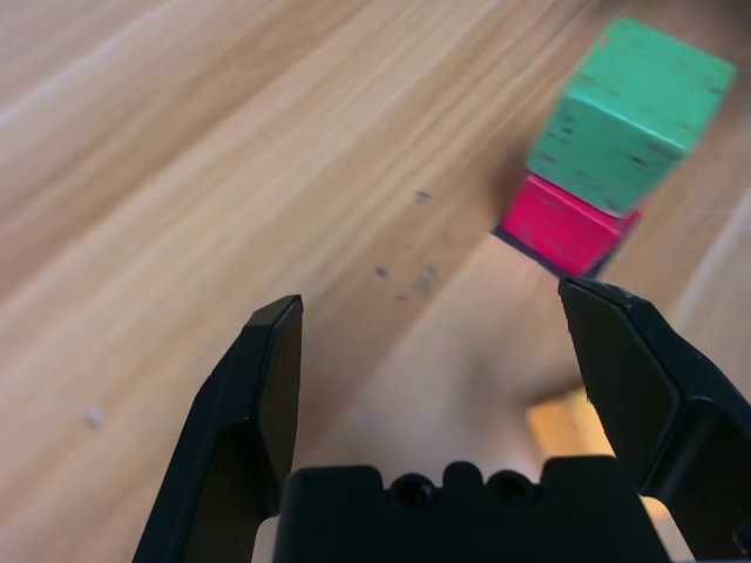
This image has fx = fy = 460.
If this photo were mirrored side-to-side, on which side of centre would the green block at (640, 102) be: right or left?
left
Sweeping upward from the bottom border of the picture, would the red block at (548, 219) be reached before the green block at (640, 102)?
yes
